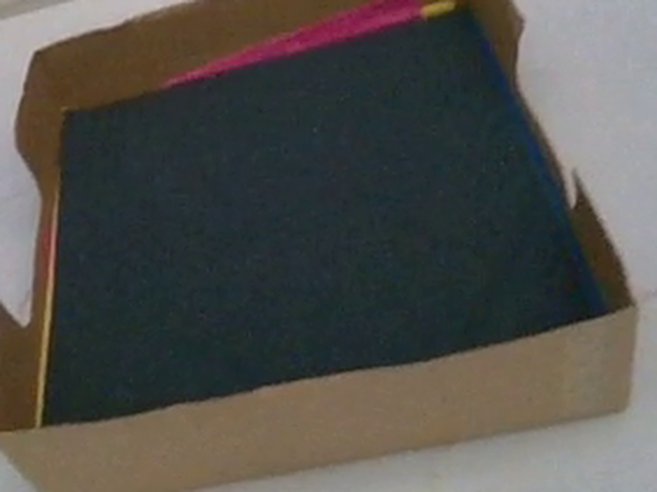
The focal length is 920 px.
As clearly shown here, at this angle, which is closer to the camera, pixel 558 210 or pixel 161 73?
pixel 558 210

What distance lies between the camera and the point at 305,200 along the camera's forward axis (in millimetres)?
379

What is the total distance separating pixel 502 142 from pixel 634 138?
5.8cm

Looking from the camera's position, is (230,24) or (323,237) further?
(230,24)

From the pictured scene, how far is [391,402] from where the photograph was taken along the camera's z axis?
11.43 inches

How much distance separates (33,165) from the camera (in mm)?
392

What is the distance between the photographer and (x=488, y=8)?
1.319 feet

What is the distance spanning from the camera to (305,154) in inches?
15.51

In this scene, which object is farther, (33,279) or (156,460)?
(33,279)

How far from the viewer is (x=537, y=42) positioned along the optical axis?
440 mm

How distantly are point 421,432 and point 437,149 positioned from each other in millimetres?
126

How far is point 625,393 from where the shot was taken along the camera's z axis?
31.5 centimetres

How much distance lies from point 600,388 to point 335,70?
0.619 feet

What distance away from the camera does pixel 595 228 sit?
317mm

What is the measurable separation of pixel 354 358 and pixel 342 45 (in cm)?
16.8

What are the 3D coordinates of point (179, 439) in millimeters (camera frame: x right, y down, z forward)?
(-48, 62, 293)

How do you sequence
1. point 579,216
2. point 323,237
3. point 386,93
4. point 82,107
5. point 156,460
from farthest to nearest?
point 82,107 → point 386,93 → point 323,237 → point 579,216 → point 156,460

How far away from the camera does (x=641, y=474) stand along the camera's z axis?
30.6 cm

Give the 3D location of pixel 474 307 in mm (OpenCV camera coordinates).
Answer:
(51, 21, 335)

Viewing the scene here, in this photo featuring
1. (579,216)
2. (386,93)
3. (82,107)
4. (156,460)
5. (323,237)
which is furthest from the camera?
(82,107)

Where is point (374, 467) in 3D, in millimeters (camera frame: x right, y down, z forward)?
(15, 75, 321)

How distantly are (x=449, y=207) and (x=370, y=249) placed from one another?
0.116 ft

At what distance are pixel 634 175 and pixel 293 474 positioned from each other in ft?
0.596
